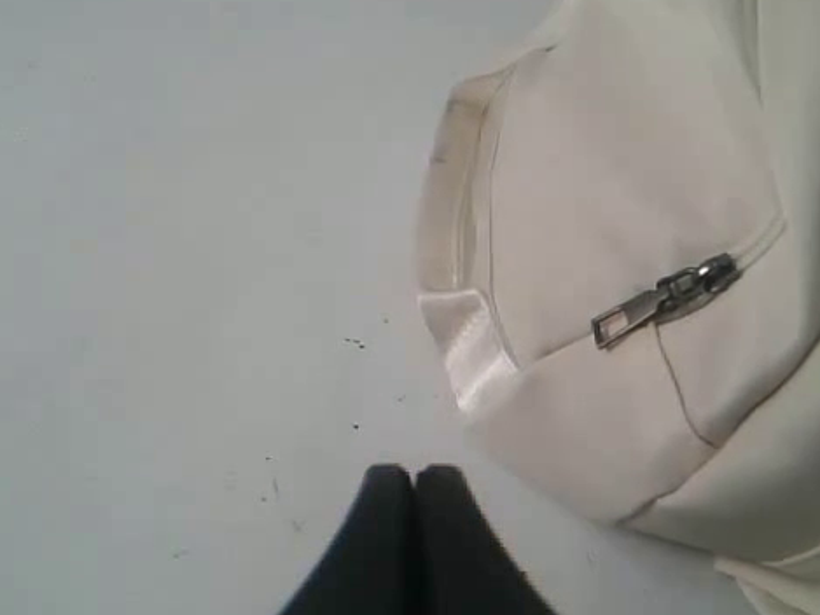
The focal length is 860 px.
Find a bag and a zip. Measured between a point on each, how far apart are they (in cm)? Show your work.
Bag: at (691, 241), depth ≈ 22.8 cm
Zip: at (682, 292), depth ≈ 22.7 cm
Difference in the image plane ≈ 1.4 cm
Depth difference = 22.8 - 22.7 = 0.1 cm
Total distance = sqrt(difference in the image plane^2 + depth difference^2) = sqrt(1.4^2 + 0.1^2) = 1.4 cm
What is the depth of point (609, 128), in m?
0.25
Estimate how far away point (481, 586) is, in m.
0.08
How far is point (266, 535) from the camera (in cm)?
26.6
